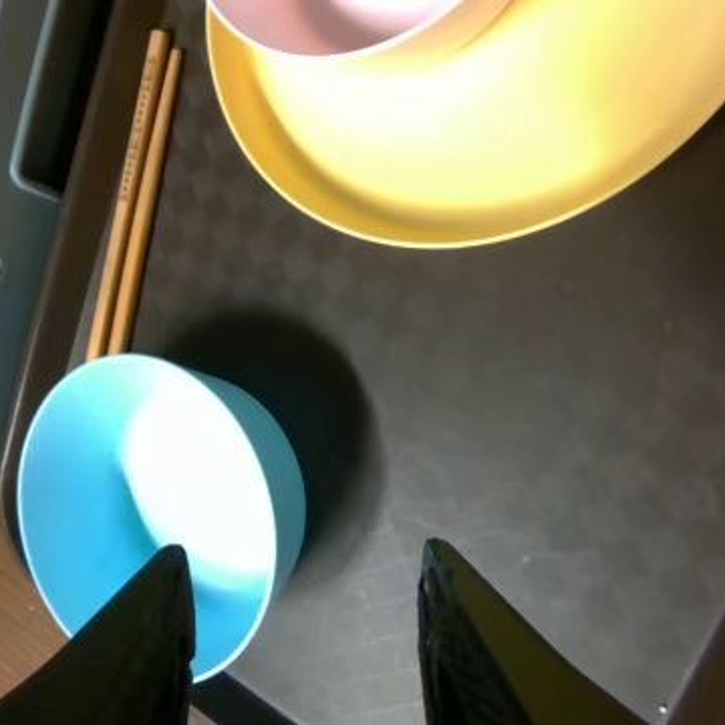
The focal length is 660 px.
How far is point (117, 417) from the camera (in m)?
0.27
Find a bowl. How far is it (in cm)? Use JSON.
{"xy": [158, 460], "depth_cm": 28.4}
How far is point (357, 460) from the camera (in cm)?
24.5
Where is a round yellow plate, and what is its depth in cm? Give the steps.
Pixel: (452, 152)
Opposite edges: (235, 131), (710, 116)
Size in pixels = √((710 - 235)² + (131 - 116)²) = 475 px
Real size ≈ 15.0 cm
Distance from the camera = focal length × real size / size in pixels = 660 × 15.0 / 475 = 20.8 cm
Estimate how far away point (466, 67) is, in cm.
21.9
